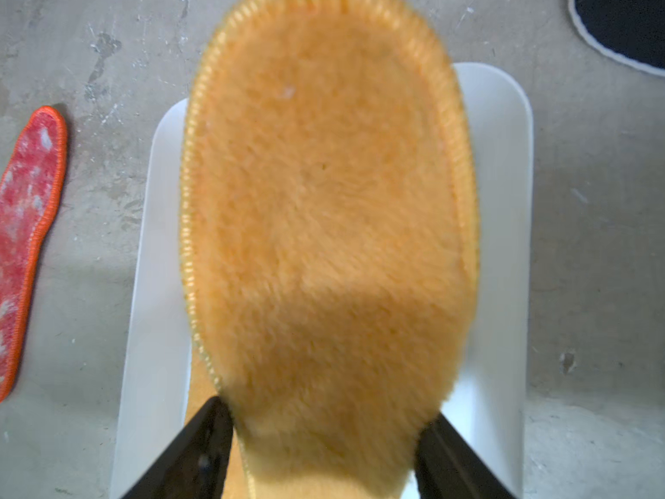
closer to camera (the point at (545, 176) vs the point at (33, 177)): point at (545, 176)
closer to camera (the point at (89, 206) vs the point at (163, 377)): point at (163, 377)
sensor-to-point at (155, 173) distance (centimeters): 16
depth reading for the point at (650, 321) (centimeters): 14
